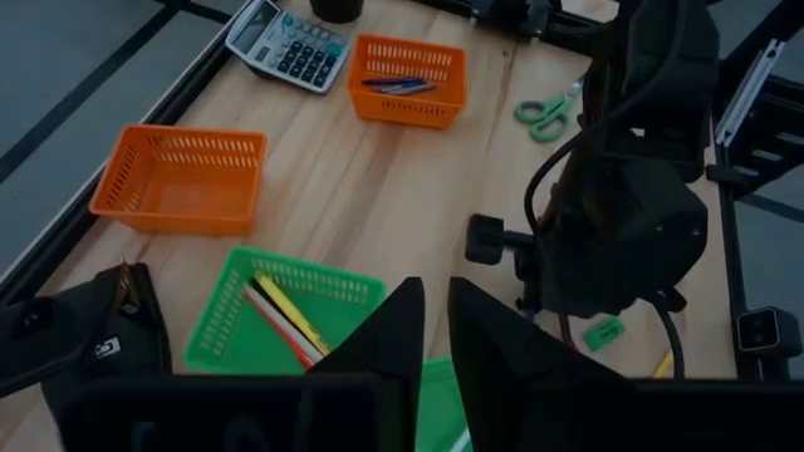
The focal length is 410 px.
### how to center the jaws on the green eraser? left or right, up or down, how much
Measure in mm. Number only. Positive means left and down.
(-216, +201)

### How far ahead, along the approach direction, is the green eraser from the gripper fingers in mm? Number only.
289

